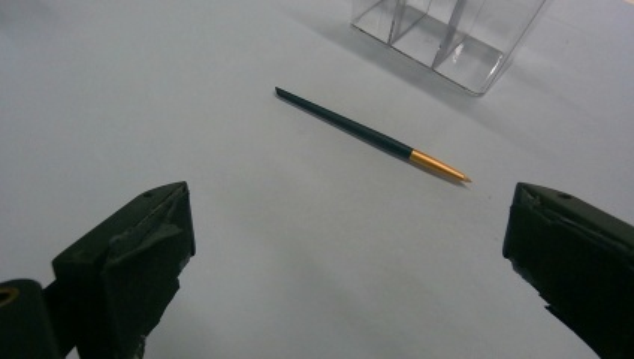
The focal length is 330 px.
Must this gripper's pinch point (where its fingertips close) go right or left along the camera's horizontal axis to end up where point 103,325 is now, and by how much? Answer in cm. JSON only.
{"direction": "left", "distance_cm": 4.8}

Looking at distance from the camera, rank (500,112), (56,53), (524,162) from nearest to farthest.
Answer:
(524,162), (500,112), (56,53)

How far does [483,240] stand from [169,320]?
0.180 metres

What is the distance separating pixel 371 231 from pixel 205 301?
0.100m

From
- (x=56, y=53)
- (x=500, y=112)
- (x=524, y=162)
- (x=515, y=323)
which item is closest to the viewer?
(x=515, y=323)

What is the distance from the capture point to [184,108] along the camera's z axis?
0.782 ft

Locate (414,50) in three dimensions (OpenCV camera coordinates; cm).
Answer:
(8.0, -10.4, 26.2)

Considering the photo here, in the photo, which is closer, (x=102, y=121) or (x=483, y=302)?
(x=483, y=302)

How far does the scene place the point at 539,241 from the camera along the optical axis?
0.076 m

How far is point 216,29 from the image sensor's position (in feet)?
0.919

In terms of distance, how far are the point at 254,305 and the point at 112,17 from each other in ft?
0.932

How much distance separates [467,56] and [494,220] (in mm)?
140

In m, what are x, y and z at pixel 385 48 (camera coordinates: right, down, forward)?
(0.057, -0.107, 0.267)

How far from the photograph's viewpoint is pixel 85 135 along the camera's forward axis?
0.227m

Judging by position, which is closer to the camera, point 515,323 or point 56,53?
point 515,323

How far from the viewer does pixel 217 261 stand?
18.4 cm

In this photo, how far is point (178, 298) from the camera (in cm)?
17.5

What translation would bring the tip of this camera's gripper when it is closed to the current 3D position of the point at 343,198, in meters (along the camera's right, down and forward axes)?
(0.008, 0.005, 0.090)

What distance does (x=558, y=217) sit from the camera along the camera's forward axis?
0.072m

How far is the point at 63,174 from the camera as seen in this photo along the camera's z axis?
21.2 cm

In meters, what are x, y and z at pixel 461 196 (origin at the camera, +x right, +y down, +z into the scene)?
(0.091, 0.011, 0.202)

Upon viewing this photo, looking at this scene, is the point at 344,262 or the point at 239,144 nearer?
the point at 344,262

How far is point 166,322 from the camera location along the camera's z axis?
169 millimetres

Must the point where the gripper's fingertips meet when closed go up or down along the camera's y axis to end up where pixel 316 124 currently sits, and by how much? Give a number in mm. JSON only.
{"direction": "up", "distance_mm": 45}

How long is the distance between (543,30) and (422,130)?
0.532ft

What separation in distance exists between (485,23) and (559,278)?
0.213 m

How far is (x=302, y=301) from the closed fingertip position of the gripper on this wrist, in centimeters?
8.7
